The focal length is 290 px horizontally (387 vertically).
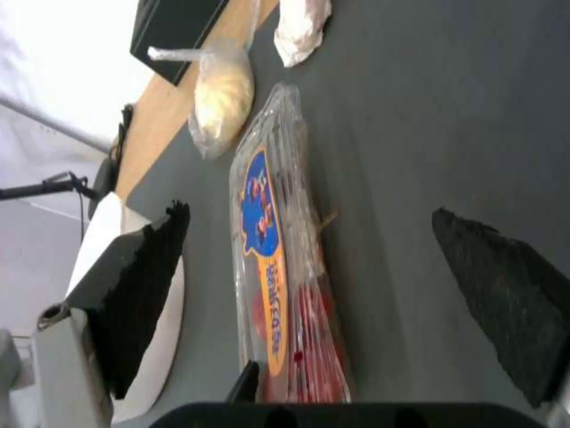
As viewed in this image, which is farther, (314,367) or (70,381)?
(314,367)

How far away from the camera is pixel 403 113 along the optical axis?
214 millimetres

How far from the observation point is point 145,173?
0.615 m

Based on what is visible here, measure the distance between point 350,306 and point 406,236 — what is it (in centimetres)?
5.4

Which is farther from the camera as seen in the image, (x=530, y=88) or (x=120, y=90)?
(x=120, y=90)

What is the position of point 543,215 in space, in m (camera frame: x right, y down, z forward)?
(0.132, 0.001, 0.146)

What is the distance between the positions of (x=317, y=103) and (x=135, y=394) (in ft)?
1.055

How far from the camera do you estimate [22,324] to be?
2.926ft

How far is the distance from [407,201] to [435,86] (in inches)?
2.54

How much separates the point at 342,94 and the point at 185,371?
28.7 centimetres

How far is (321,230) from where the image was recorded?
0.242m

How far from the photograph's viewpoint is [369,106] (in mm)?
237

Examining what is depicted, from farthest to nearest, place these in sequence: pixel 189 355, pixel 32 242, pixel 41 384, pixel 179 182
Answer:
pixel 32 242 > pixel 179 182 > pixel 189 355 > pixel 41 384

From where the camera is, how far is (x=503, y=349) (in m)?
0.084

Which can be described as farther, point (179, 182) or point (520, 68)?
point (179, 182)

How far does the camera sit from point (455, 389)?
15.5cm

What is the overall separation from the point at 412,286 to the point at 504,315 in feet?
0.333

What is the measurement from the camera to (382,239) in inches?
8.00

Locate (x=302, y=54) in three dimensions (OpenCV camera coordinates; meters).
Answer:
(0.017, -0.124, 0.298)

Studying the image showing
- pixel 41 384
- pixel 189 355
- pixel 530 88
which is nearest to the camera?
pixel 41 384

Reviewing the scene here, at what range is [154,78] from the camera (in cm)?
75.3

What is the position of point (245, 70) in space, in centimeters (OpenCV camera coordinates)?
(-5.0, -13.4, 36.0)

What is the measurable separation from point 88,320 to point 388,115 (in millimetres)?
213
